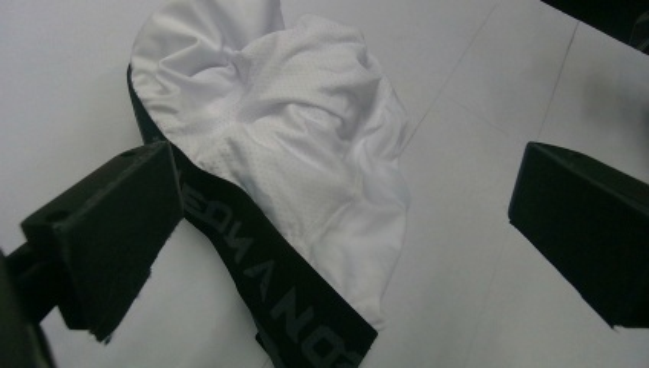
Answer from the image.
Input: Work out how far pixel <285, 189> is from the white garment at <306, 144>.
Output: 2.5 centimeters
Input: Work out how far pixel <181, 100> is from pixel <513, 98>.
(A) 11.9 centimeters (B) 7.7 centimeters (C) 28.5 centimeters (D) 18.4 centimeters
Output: C
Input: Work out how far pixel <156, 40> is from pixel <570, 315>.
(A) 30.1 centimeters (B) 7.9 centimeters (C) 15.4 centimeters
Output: A
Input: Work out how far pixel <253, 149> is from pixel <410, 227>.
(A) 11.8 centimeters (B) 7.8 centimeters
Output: A
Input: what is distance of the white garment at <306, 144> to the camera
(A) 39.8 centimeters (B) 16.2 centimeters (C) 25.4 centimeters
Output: B
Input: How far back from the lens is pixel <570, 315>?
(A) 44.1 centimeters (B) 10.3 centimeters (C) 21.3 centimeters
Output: C
